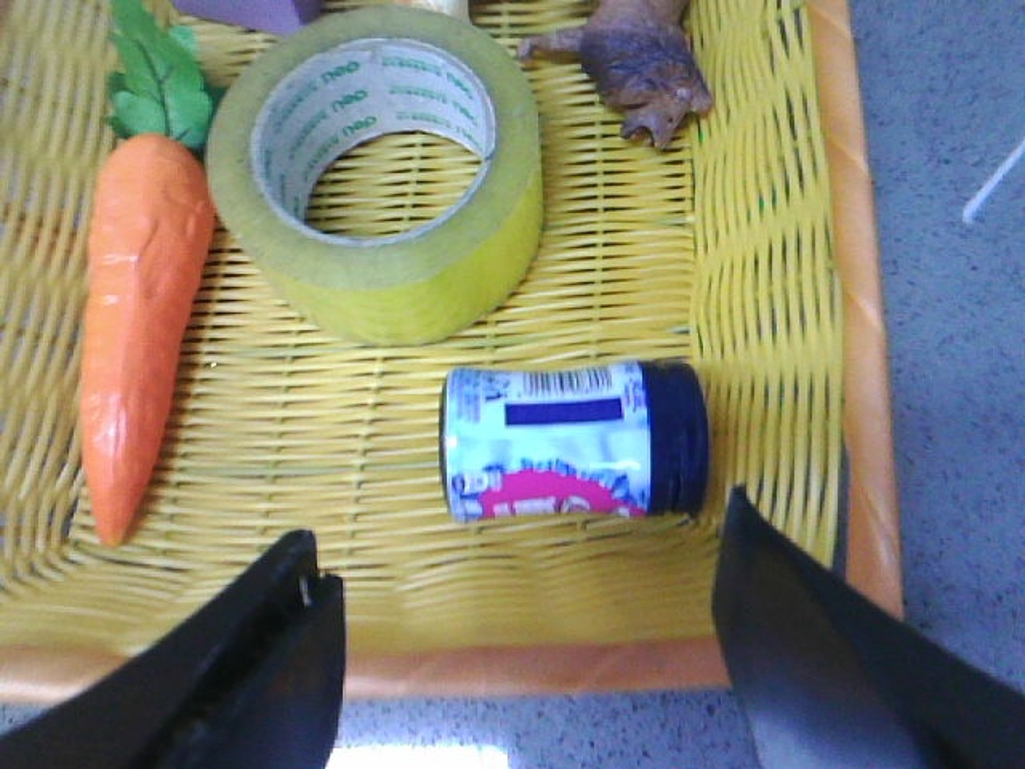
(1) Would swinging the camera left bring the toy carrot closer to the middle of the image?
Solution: Yes.
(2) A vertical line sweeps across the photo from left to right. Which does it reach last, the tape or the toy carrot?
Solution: The tape.
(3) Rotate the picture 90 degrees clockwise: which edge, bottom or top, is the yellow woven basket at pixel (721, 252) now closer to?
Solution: Bottom.
